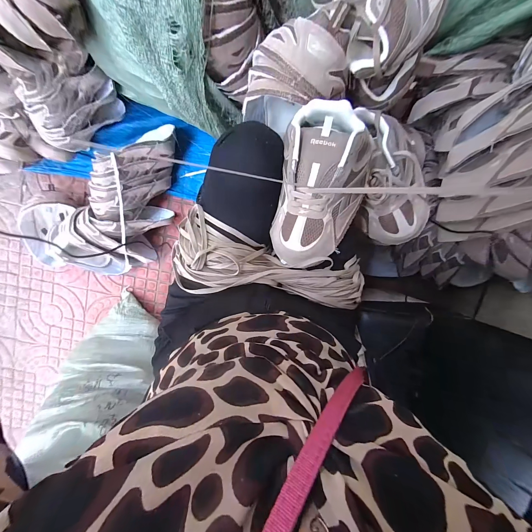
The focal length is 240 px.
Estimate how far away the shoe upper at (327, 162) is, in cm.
35.6
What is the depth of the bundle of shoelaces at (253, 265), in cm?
38.6
